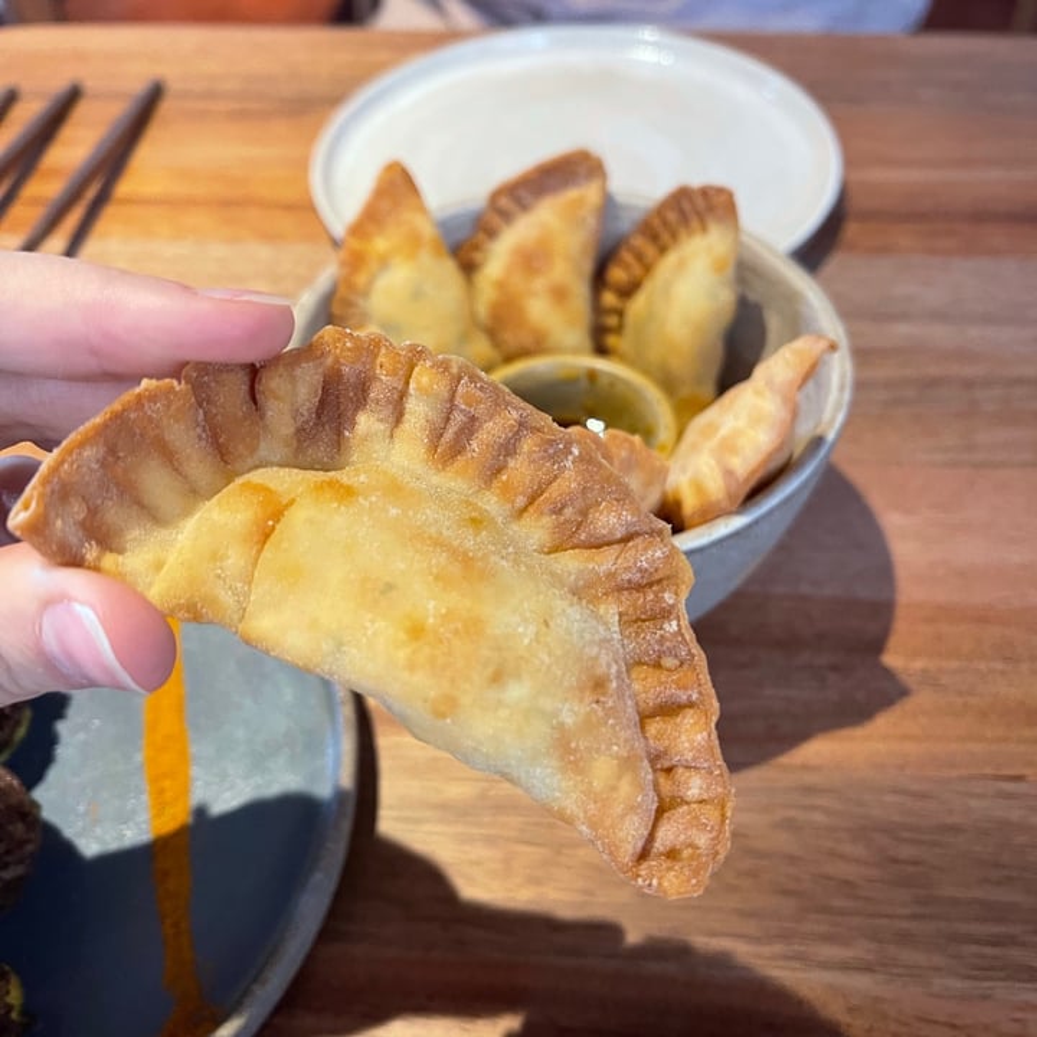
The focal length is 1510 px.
Question: How much does the bowl rim near 794,468 measure along its longest side?
A. 6.9cm
B. 14.7cm
Answer: B.

Question: Depth to the bowl rim near 794,468, please.
A. 104.0cm
B. 23.7cm
C. 38.8cm
D. 63.5cm
Answer: C.

Question: How far away from the viewer does the black chopstick near 95,167 sit?
A. 61.6cm
B. 105.8cm
C. 181.7cm
D. 35.8cm
Answer: A.

